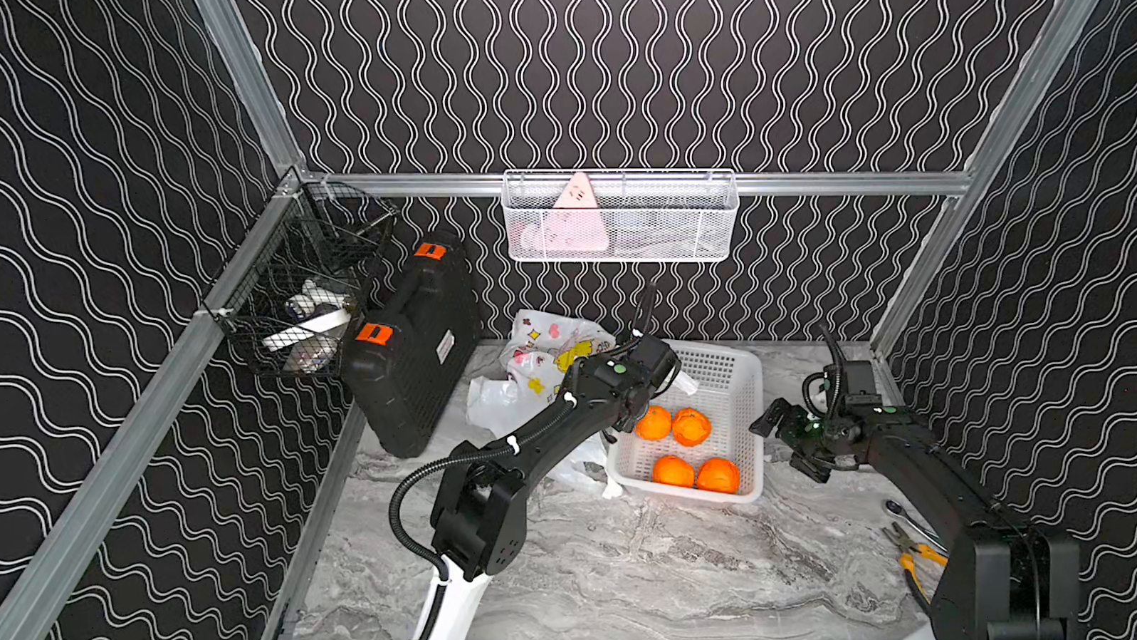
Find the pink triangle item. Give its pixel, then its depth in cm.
(575, 223), 88.0 cm
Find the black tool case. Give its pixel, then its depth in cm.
(405, 365), 89.8 cm
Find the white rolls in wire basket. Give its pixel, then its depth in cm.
(319, 316), 76.8 cm
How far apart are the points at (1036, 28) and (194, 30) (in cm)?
120.0
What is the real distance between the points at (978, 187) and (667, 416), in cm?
68.2
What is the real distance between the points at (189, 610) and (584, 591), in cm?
55.0
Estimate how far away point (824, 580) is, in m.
0.888
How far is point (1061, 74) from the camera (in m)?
0.786
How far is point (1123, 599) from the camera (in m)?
0.663
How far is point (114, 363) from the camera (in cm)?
59.6
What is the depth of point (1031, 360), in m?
0.812
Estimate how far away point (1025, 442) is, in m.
0.824
